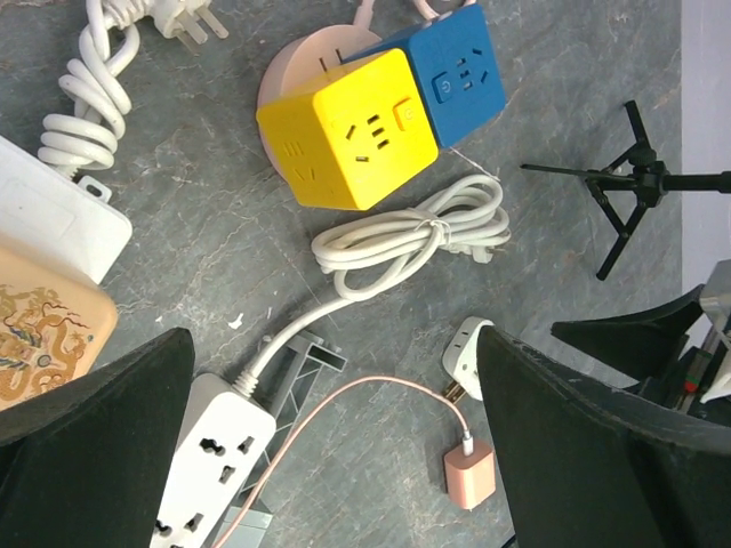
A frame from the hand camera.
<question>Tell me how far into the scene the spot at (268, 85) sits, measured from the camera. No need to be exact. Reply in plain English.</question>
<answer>11in, roughly.</answer>
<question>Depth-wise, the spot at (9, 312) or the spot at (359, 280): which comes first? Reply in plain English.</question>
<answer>Should be the spot at (9, 312).</answer>
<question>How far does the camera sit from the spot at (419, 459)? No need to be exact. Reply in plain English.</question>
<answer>The depth is 16in.</answer>
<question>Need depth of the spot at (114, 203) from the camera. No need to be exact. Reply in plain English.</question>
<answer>The spot at (114, 203) sits about 10in away.</answer>
